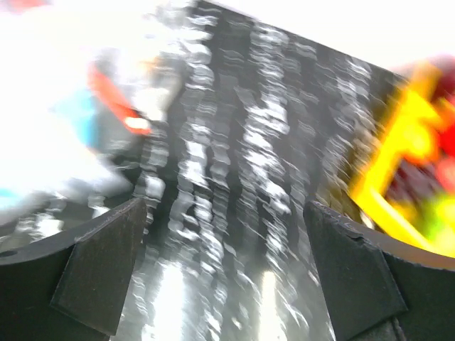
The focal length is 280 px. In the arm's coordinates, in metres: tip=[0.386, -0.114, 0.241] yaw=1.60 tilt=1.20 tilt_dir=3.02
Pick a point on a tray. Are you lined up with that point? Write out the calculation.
Tray: at (398, 163)
Spot straight below the gripper: (159, 238)
Gap right in the image ~ 0.373 m
Gap up in the image ~ 0.132 m
Image right, in the arm's axes = (cos(yaw), sin(yaw)) = (cos(1.60), sin(1.60)) = (-0.029, 1.000)
Image up, in the arm's axes = (-sin(yaw), cos(yaw)) = (-1.000, -0.029)
Move = gap right * image right + gap up * image up = 0.373 * (-0.029, 1.000) + 0.132 * (-1.000, -0.029) = (-0.143, 0.369) m
Target = tip + move = (0.386, -0.114) + (-0.143, 0.369) = (0.243, 0.255) m
Distance to move = sqrt((-0.143)**2 + 0.369**2) = 0.396 m
Lined up (within 0.02 m)? 0.396 >= 0.02, so no
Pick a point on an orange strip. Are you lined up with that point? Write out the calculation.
Orange strip: at (114, 99)
Spot straight below the gripper: (159, 238)
Gap right in the image ~ -0.076 m
Gap up in the image ~ 0.178 m
Image right, in the arm's axes = (cos(yaw), sin(yaw)) = (cos(1.60), sin(1.60)) = (-0.029, 1.000)
Image up, in the arm's axes = (-sin(yaw), cos(yaw)) = (-1.000, -0.029)
Move = gap right * image right + gap up * image up = -0.076 * (-0.029, 1.000) + 0.178 * (-1.000, -0.029) = (-0.176, -0.081) m
Target = tip + move = (0.386, -0.114) + (-0.176, -0.081) = (0.210, -0.195) m
Distance to move = sqrt((-0.176)**2 + (-0.081)**2) = 0.194 m
Lined up (within 0.02 m)? 0.194 >= 0.02, so no
